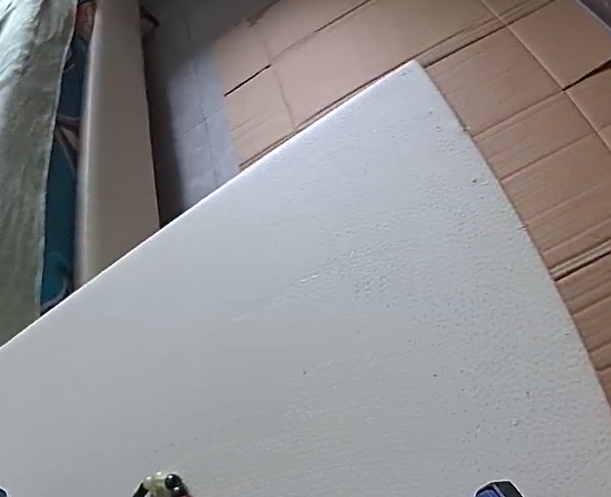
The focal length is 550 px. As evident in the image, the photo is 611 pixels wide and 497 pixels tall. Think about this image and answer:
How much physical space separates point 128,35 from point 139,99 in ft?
0.899

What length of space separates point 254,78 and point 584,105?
0.676 meters

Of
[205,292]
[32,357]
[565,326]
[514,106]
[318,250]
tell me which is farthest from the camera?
[514,106]

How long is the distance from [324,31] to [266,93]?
180mm

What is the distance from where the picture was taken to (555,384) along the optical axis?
16.3 cm

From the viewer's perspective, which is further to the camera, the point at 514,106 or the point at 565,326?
the point at 514,106

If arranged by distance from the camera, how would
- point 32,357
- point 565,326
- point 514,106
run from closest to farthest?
point 565,326, point 32,357, point 514,106

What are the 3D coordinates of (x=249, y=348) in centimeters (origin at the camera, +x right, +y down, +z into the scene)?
(-2.5, 4.4, 24.2)

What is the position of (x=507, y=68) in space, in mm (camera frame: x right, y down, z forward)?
(319, -287, 796)

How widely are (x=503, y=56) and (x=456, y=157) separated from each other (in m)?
0.695

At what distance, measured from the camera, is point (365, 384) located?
20.3 cm

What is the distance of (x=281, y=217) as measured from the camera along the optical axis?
0.267m

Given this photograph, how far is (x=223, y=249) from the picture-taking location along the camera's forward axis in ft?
0.916

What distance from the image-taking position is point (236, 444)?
0.727 ft

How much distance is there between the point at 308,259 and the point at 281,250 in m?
0.017

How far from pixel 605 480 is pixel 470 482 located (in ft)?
0.150

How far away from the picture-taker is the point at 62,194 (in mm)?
733

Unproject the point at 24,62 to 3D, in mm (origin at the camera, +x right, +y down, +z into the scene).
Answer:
(-444, -322, 788)

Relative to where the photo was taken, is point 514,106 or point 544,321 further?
point 514,106

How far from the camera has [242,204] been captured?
287 millimetres

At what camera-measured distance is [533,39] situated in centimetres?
79.4

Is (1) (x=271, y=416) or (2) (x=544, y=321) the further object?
(1) (x=271, y=416)

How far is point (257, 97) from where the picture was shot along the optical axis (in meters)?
1.098
